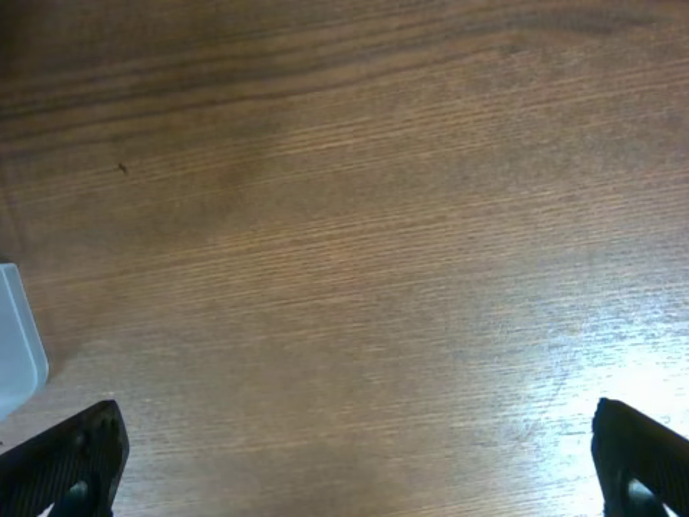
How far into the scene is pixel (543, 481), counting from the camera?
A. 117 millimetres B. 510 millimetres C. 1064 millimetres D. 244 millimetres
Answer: D. 244 millimetres
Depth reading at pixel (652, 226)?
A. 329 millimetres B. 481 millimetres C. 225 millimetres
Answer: C. 225 millimetres
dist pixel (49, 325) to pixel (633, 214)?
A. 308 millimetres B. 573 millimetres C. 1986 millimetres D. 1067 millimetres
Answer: A. 308 millimetres
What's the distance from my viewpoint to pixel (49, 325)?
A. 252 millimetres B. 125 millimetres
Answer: A. 252 millimetres
